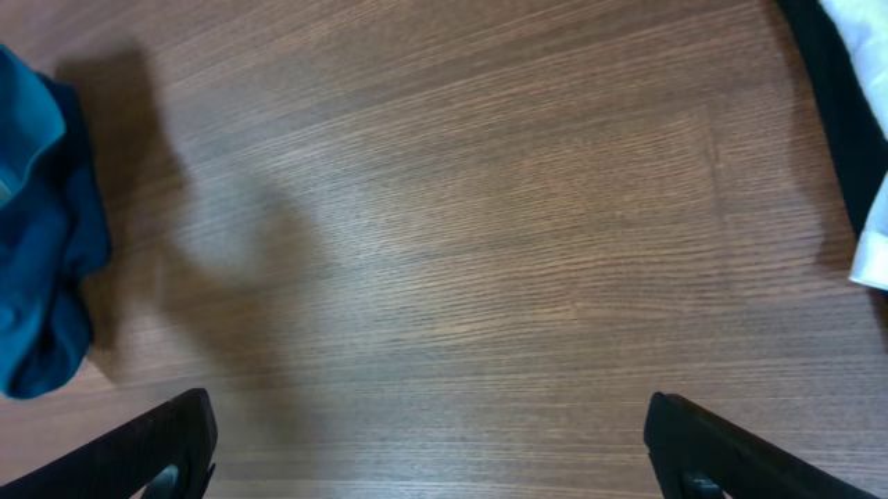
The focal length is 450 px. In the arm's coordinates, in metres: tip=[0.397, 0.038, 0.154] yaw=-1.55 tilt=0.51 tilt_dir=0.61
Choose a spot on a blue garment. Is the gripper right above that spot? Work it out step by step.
Blue garment: pixel (53, 228)
Going straight down, the gripper lands at: (529, 308)
Offset right in the picture ≈ -0.313 m
Offset up in the picture ≈ 0.046 m
Picture right, in the arm's axes = (cos(yaw), sin(yaw)) = (cos(-1.55), sin(-1.55)) = (0.021, -1.000)
Picture up, in the arm's axes = (-sin(yaw), cos(yaw)) = (1.000, 0.021)
Move = offset right · picture right + offset up · picture up = -0.313 · (0.021, -1.000) + 0.046 · (1.000, 0.021) = (0.039, 0.314) m
Goal = tip + move = (0.397, 0.038) + (0.039, 0.314) = (0.436, 0.352) m
Distance to move = √(0.039² + 0.314²) = 0.316 m
Lined up (within 0.02 m)? 0.316 ≥ 0.02, so no
